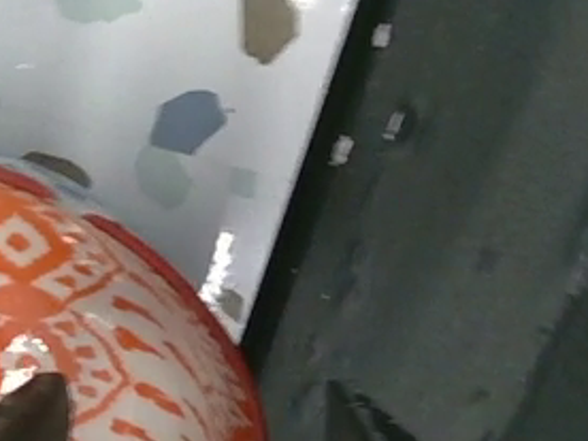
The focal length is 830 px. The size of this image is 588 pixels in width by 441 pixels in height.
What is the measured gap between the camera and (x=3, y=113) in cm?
15.9

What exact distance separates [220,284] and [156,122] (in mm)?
39

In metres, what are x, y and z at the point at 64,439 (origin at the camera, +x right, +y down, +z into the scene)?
(-0.037, 0.036, 0.132)

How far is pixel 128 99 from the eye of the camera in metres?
0.162

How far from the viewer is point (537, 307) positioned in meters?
0.189

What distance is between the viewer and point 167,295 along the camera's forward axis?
13.0 cm

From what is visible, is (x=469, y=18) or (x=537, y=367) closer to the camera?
(x=469, y=18)

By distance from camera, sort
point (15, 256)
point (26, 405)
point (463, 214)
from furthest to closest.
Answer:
point (463, 214), point (15, 256), point (26, 405)

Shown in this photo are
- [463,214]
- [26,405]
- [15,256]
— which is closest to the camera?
[26,405]

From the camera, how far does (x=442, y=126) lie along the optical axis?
0.171 m

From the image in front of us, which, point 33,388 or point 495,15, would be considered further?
point 495,15

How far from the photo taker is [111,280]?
0.156 meters

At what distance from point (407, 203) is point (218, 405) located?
63 mm

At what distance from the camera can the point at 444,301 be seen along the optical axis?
0.611ft

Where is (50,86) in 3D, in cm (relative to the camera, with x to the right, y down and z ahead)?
(-4.7, -2.6, 15.9)

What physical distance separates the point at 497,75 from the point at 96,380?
4.02 inches

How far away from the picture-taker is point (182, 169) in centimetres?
16.9

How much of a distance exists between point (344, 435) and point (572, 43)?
0.095 m

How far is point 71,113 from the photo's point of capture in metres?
0.161

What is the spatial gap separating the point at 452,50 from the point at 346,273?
0.051m

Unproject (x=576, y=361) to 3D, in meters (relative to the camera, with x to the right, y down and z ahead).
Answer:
(0.066, 0.033, 0.196)

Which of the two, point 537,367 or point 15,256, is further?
point 537,367

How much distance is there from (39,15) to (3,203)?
36mm
